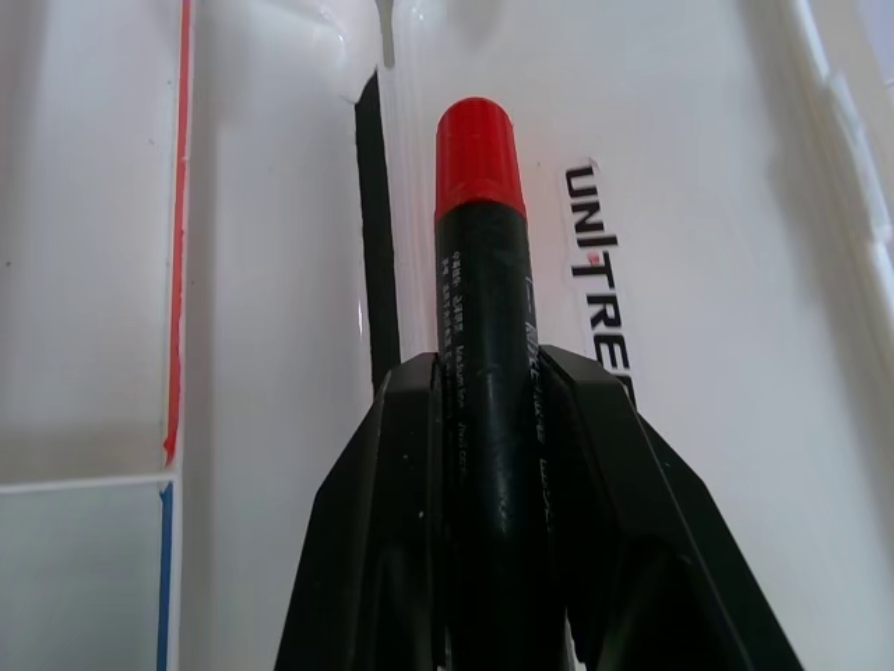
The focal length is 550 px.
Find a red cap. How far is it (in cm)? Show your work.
Pixel: (477, 140)
Edge pixels: (436, 160), (515, 156)
Apparent size = sqrt((515 - 436)^2 + (160 - 156)^2) = 79 px
Physical size: about 1.7 cm
Depth = focal length * physical size / apparent size = 550 * 1.7 / 79 = 11.8 cm
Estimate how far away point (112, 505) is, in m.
0.105
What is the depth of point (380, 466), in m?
0.066
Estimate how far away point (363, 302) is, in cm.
14.9
